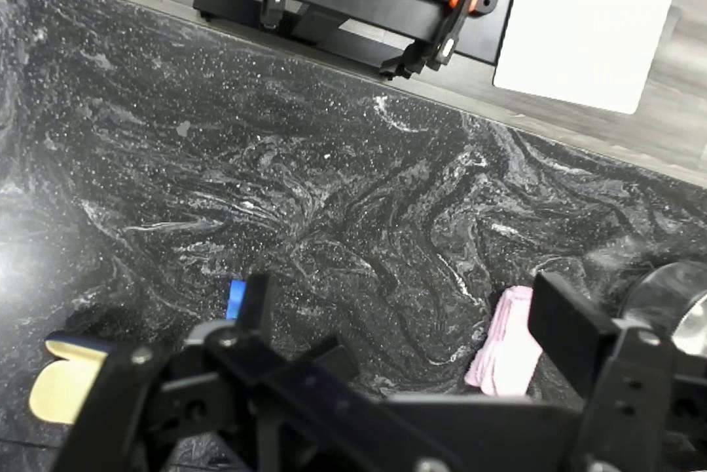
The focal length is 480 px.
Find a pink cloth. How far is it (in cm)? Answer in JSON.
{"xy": [502, 369], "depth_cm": 59.3}
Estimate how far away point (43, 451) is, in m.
0.566
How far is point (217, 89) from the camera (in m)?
0.488
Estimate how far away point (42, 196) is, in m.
0.491
